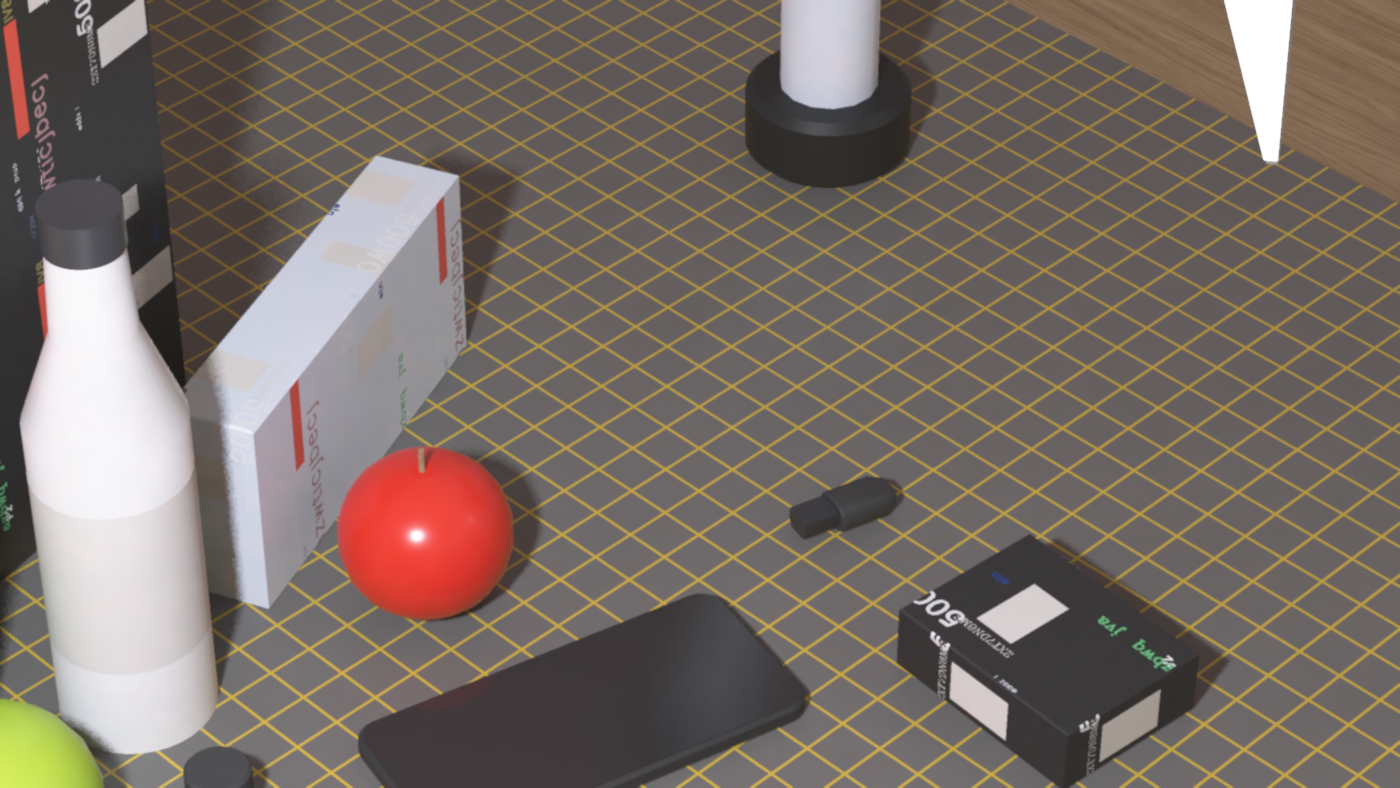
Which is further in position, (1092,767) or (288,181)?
(288,181)

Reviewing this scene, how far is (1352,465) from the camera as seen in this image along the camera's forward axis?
1581 millimetres

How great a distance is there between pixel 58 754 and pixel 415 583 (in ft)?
0.571

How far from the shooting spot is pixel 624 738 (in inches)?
56.78

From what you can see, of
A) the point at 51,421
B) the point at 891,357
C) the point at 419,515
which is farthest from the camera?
the point at 891,357

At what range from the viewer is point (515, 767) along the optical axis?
1430 millimetres

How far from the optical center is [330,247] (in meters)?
1.546

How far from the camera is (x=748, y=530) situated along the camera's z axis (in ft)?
5.079

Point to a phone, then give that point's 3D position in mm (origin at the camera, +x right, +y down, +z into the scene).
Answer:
(595, 708), at (-39, 118, 1455)

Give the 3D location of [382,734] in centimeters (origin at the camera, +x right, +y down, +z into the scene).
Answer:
(-11.8, 12.7, 144.4)

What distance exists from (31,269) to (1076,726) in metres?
0.430

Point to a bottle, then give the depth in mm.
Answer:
[114,494], 1369 mm

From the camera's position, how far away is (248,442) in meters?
1.459

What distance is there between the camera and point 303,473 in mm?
1509

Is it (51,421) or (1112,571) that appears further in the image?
(1112,571)

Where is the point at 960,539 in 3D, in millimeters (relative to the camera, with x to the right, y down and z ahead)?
(104, 58, 1544)

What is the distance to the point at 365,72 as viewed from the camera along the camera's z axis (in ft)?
5.921

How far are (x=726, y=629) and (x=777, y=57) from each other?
358 mm

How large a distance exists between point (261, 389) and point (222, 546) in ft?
0.222
